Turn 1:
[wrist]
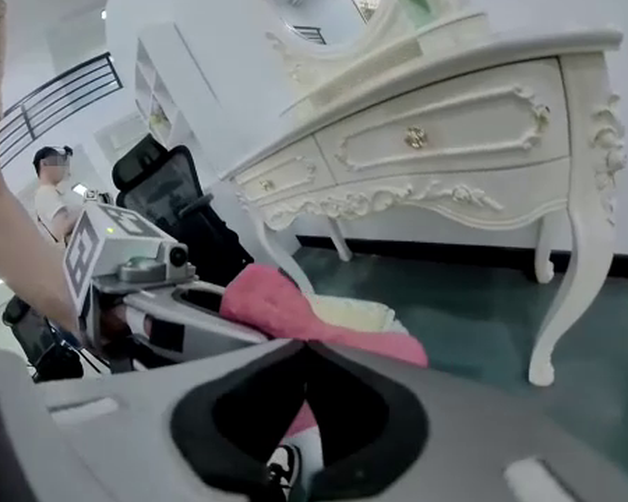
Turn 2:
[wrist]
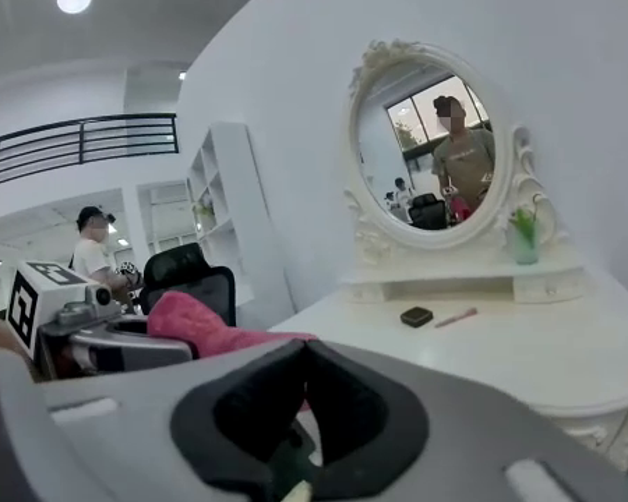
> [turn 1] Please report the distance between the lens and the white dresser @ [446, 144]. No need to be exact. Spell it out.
nine inches
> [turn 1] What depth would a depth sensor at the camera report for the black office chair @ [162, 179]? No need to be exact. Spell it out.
thirty-seven inches
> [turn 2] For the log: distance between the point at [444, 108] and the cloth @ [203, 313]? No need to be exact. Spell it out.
thirty-two inches
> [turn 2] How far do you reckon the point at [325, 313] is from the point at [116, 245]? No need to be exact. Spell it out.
two hundred eight inches
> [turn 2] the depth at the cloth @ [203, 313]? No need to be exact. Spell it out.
seven inches
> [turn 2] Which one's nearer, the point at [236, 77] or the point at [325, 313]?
the point at [325, 313]
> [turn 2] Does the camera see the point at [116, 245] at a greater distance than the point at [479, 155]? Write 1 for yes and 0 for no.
1
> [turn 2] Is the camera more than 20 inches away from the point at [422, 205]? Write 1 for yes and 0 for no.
1
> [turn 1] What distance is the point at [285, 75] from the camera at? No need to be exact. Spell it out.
twenty-nine inches
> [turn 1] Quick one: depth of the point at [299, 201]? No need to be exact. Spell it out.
twenty-two inches
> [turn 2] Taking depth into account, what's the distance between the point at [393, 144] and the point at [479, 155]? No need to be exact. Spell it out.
twelve inches
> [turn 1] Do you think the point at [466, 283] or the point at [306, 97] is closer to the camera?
the point at [306, 97]
